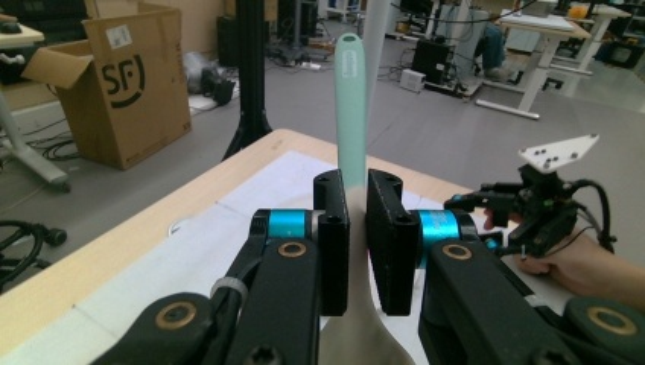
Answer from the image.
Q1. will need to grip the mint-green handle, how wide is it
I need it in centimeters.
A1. 1.1 centimetres

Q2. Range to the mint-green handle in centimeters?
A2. 12.9 centimetres

